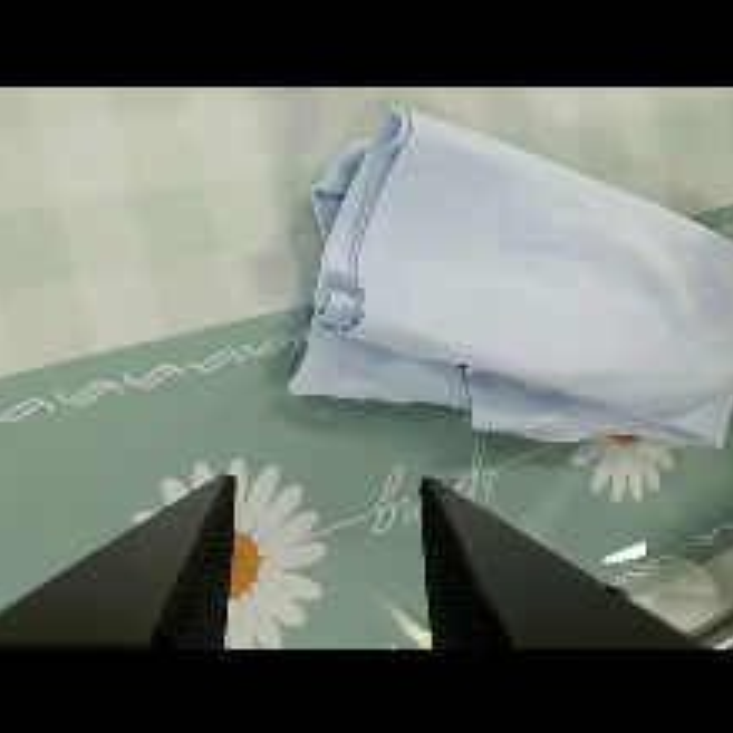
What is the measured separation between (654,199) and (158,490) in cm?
40.7

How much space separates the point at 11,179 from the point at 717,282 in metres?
0.42

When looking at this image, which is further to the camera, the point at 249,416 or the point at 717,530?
the point at 717,530

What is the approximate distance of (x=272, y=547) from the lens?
17.91 inches

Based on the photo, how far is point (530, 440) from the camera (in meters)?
0.54

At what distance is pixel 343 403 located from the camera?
1.560ft

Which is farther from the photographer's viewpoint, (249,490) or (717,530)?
(717,530)

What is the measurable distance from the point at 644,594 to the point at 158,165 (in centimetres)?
45.0

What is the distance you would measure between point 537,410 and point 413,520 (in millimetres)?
107

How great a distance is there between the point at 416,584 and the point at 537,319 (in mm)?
179

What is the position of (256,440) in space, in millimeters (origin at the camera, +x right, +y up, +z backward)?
(-62, -41, -450)

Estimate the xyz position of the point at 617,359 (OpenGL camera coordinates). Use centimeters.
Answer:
(15.4, 0.4, -49.9)

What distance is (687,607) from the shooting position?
615mm

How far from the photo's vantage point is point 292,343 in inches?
18.13

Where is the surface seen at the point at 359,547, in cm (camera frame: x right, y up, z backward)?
(-0.4, -10.9, -48.1)

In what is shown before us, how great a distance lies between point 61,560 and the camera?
0.40m

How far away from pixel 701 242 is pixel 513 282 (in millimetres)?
138

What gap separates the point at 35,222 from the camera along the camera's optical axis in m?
0.39

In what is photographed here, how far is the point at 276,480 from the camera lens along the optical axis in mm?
456

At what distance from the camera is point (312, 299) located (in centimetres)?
46.6

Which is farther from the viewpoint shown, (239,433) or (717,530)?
(717,530)
